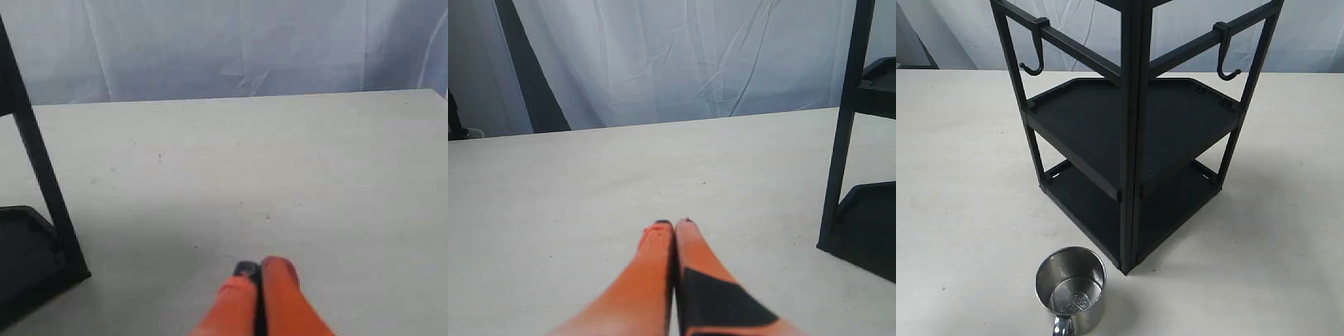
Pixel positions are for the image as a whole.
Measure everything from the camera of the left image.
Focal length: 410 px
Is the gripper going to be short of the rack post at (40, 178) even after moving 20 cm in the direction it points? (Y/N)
N.
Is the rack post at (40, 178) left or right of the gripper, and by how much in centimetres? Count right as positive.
-14.8
